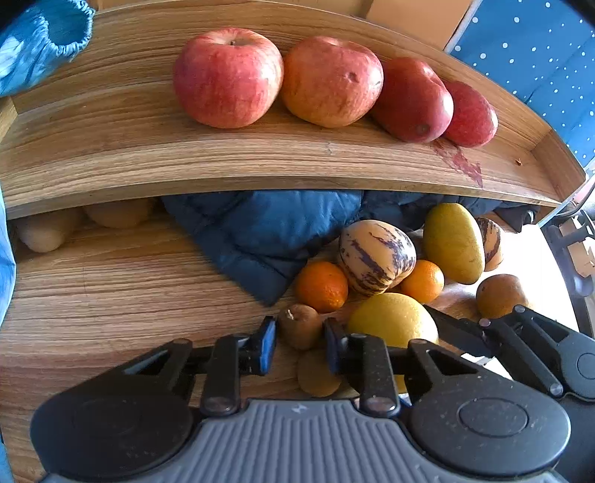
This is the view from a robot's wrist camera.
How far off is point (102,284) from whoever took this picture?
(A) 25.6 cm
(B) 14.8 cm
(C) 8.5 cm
(B) 14.8 cm
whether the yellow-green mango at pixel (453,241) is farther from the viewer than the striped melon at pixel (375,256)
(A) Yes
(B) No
(A) Yes
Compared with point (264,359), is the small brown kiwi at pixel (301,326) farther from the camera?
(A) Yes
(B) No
(A) Yes
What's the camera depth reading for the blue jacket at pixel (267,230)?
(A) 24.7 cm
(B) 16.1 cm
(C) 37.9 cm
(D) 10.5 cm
(B) 16.1 cm
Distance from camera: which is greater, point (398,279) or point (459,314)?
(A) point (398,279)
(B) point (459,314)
(B) point (459,314)
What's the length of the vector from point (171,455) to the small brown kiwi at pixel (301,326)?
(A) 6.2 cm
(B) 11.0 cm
(B) 11.0 cm
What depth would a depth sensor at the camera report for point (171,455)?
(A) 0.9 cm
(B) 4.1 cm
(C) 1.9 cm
(B) 4.1 cm
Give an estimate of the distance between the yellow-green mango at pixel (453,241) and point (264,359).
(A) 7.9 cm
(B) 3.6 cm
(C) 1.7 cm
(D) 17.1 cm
(D) 17.1 cm
